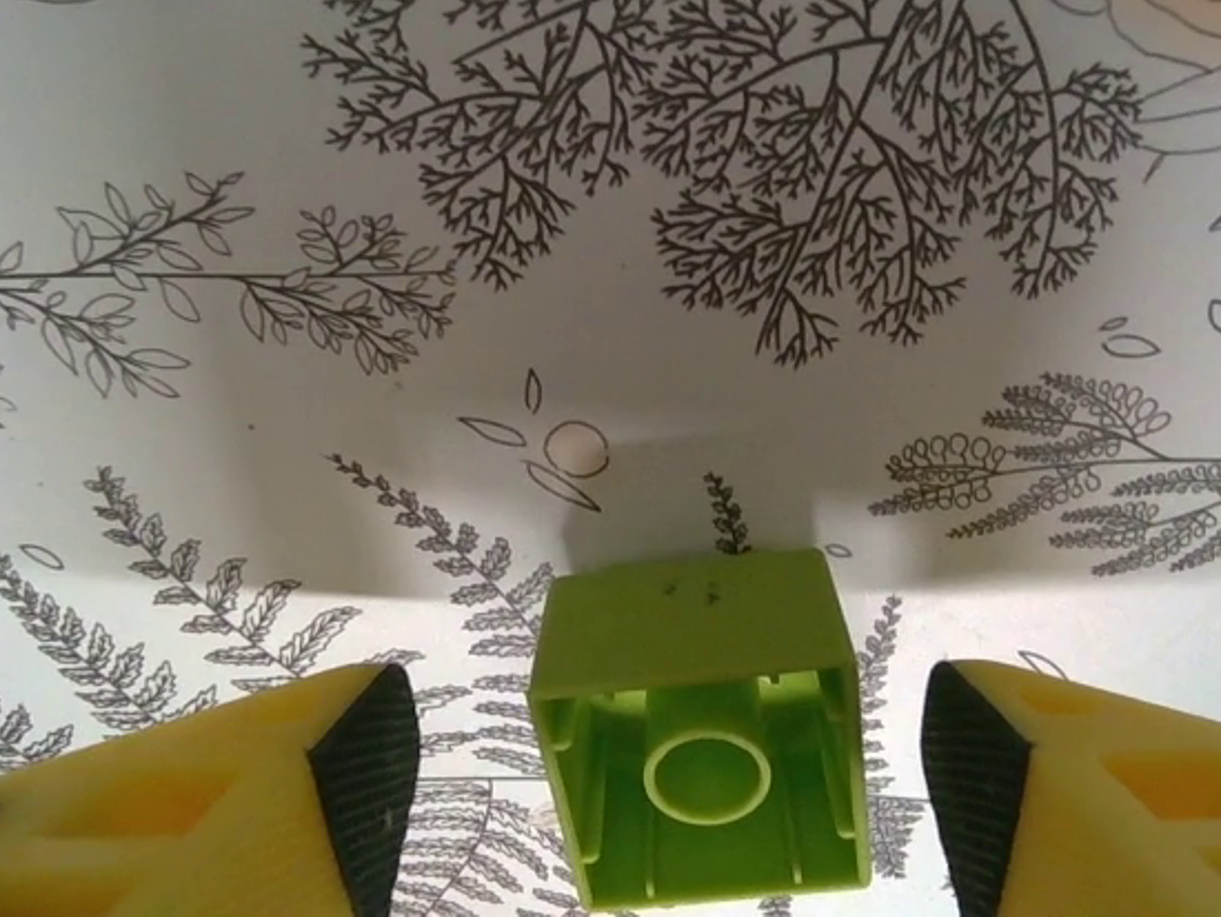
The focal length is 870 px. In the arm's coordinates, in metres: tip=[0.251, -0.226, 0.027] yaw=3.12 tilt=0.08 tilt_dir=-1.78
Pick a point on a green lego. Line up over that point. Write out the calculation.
Green lego: at (698, 729)
Where the gripper would land: (670, 702)
Gap right in the picture: about 0.002 m
Gap up in the picture: about 0.003 m
Picture right, in the arm's axes = (cos(yaw), sin(yaw)) = (cos(3.12), sin(3.12)) = (-1.000, 0.022)
Picture up, in the arm's axes = (-sin(yaw), cos(yaw)) = (-0.022, -1.000)
Move = gap right * picture right + gap up * picture up = 0.002 * (-1.000, 0.022) + 0.003 * (-0.022, -1.000) = (-0.002, -0.003) m
New position = tip + move = (0.251, -0.226) + (-0.002, -0.003) = (0.249, -0.229) m
Length of the move = sqrt((-0.002)^2 + (-0.003)^2) = 0.004 m
Lined up already (within 0.02 m)? 0.004 < 0.02, so yes
